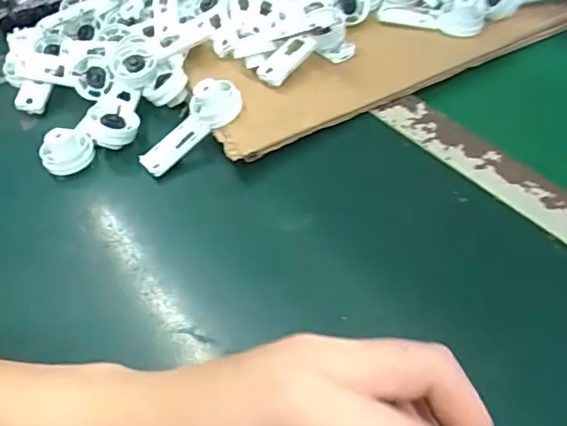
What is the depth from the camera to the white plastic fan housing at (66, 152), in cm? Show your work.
Edge pixels: (38, 152), (95, 152)
Real span across the line of sight ≈ 4.6 cm
Span in pixels = 95 − 38 = 57 px
Focal length ≈ 550 px
Depth = focal length × real span / span in pixels = 550 × 4.6 / 57 = 44.4 cm
